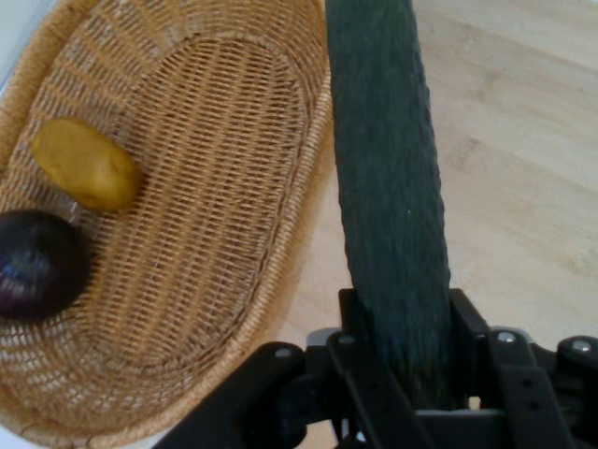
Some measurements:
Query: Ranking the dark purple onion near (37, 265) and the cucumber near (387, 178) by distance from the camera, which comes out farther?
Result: The dark purple onion, I'd say.
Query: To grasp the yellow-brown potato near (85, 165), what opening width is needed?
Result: About 4.9 centimetres, judging by the image.
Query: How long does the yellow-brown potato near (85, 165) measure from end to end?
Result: Maybe 8.8 centimetres.
